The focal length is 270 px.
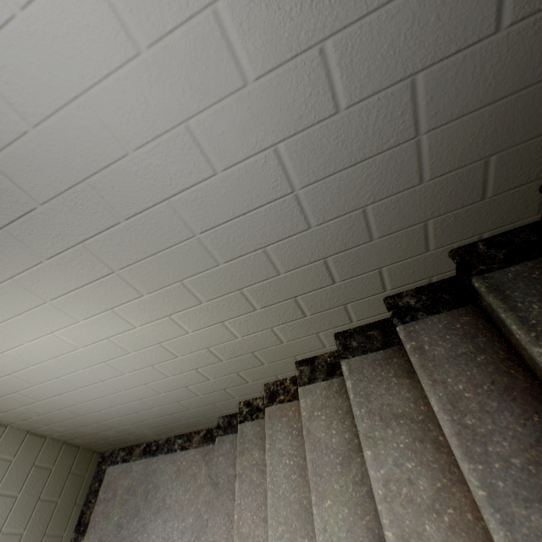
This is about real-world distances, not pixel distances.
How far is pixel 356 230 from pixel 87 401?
7.10ft

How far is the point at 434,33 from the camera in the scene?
0.66 meters

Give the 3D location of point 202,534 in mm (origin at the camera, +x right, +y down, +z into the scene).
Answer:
(-477, 1844, 1895)

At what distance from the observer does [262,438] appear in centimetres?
181

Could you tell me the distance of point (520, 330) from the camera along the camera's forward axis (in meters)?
0.83

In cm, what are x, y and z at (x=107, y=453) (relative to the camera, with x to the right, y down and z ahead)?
(-163, 182, 270)

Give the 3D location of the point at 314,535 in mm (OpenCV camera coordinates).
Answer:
(201, 1221, 1250)

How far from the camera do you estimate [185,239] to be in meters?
1.03

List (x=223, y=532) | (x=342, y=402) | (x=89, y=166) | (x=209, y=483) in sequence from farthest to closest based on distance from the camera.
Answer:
1. (x=209, y=483)
2. (x=223, y=532)
3. (x=342, y=402)
4. (x=89, y=166)

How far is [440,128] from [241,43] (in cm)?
61

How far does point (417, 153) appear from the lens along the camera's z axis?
85 cm

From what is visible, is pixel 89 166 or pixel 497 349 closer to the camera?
pixel 89 166

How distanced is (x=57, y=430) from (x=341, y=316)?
8.49 ft

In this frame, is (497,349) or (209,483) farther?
(209,483)

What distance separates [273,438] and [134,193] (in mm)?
1514

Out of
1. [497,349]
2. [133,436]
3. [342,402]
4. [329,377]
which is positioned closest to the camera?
[497,349]

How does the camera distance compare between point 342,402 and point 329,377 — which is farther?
point 329,377

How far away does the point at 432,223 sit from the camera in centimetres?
103

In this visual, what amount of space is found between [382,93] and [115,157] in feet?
2.59

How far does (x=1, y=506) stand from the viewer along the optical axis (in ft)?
6.48

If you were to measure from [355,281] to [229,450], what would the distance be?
1672 millimetres

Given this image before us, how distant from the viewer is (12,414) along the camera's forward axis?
202 centimetres

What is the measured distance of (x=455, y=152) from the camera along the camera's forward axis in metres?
0.85
